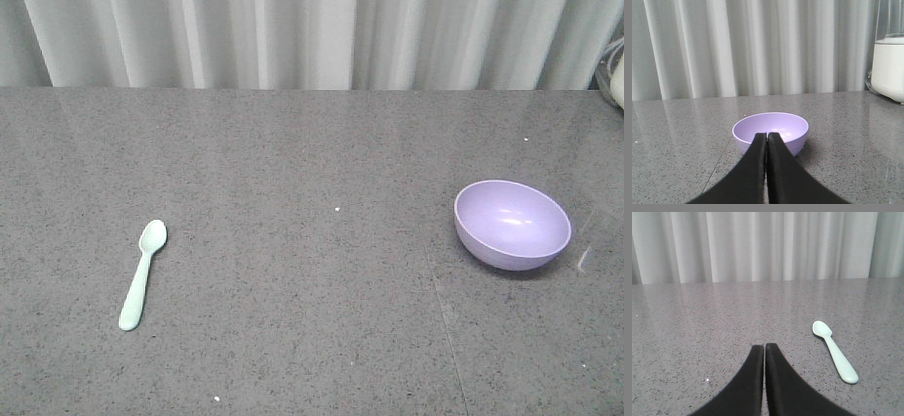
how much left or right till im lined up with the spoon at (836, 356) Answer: 10.8 centimeters right
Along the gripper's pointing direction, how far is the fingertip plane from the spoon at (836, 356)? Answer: about 15.6 centimeters
